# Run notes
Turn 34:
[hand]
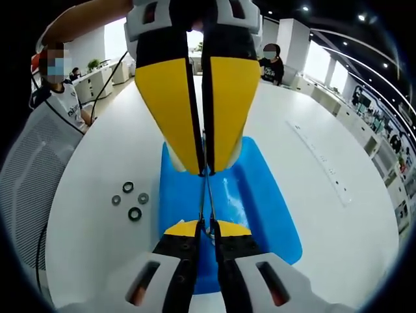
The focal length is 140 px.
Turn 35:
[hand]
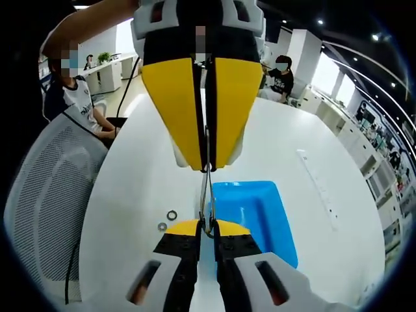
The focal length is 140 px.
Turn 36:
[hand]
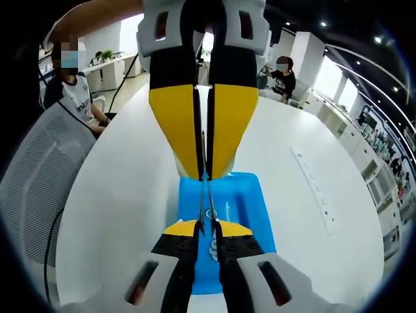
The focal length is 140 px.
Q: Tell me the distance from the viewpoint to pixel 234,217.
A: About 21.1 centimetres from the camera.
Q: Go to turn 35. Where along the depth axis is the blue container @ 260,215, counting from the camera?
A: The blue container @ 260,215 sits about 23.6 centimetres away.
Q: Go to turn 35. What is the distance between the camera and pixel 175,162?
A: About 30.0 centimetres from the camera.
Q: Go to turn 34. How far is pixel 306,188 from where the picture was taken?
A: Depth: 19.7 centimetres.
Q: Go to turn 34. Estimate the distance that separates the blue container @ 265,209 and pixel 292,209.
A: About 6.5 centimetres.
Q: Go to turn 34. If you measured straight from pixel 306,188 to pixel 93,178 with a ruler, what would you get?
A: Best guess: 37.0 centimetres.
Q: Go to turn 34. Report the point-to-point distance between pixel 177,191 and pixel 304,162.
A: Roughly 25.4 centimetres.
